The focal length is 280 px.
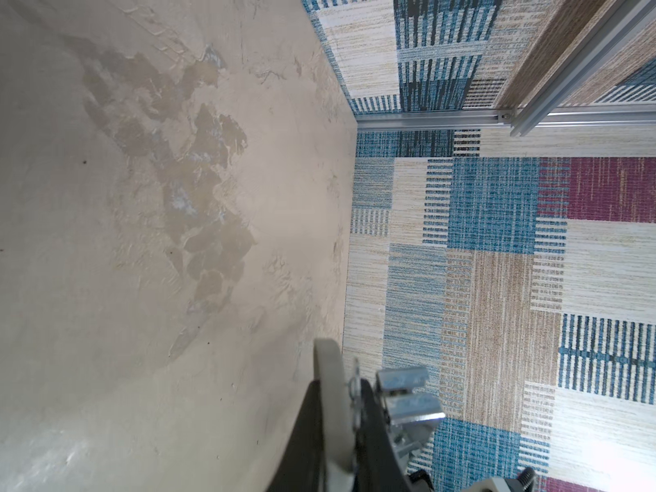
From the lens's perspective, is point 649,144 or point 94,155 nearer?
point 94,155

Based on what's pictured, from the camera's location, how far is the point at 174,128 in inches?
6.81

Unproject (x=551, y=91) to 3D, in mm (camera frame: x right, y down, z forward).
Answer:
(383, -247, 448)

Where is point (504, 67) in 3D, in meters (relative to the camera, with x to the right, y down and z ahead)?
(0.324, -0.305, 0.482)

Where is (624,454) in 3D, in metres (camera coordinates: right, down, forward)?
(0.640, 0.418, 0.582)

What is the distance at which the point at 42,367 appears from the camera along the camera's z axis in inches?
4.82

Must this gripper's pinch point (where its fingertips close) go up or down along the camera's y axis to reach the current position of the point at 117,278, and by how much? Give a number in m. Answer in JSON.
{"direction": "up", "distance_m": 0.032}

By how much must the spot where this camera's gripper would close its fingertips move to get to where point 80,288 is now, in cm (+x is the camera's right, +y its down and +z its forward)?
(-11.8, -3.0, 3.8)

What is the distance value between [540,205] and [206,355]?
73.4 centimetres

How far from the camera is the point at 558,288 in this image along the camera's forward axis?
61.1 cm

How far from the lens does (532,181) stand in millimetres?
624

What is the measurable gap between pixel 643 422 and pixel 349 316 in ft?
2.176

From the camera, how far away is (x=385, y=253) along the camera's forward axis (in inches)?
28.97

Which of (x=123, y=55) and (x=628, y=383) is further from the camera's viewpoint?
(x=628, y=383)

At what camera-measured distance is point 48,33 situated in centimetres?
11.3

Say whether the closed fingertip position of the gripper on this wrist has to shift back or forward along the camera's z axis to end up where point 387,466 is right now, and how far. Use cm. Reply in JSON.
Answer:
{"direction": "back", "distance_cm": 3.6}

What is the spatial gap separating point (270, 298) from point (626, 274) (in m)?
0.756

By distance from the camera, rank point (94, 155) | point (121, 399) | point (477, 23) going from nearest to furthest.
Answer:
point (94, 155)
point (121, 399)
point (477, 23)

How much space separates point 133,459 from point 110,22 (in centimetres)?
22.0

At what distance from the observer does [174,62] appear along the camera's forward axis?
0.553ft

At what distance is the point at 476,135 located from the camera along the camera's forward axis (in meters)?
0.661

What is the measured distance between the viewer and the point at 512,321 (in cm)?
64.3

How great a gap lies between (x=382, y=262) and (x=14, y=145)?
0.690 metres

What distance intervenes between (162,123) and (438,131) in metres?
0.679

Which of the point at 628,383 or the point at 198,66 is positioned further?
the point at 628,383

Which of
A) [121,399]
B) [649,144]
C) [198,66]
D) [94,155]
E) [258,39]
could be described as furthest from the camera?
[649,144]

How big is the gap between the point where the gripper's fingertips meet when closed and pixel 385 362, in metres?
0.707
